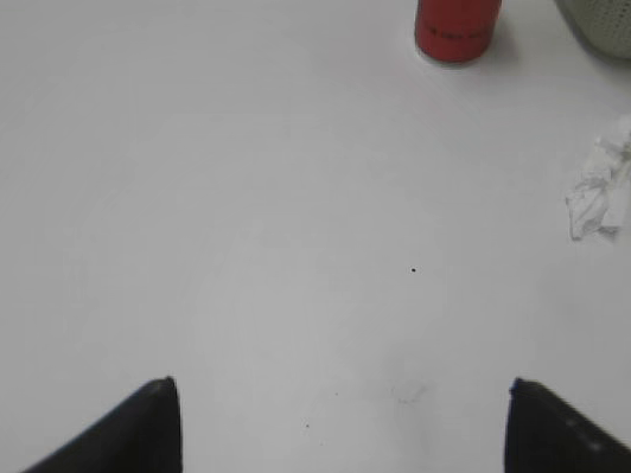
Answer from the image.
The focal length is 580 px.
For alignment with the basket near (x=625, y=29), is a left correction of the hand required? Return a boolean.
false
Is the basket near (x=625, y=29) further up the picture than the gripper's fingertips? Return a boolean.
True.
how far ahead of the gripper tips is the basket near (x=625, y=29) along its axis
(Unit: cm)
It's 33.2 centimeters.
